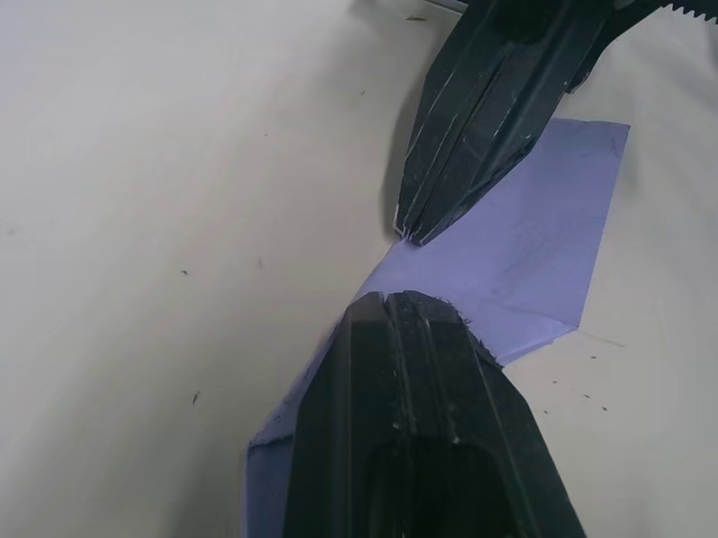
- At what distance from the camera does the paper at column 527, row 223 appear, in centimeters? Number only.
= 10.8
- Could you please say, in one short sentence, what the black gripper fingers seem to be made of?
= They seem to be made of black plastic.
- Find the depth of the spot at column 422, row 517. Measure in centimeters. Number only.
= 5.3
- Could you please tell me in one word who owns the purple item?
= Unknown
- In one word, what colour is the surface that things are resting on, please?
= White
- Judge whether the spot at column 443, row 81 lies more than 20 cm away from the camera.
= no
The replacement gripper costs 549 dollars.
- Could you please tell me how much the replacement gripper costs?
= 549 dollars
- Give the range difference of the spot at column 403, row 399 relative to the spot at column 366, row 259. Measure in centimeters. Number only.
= -4.4
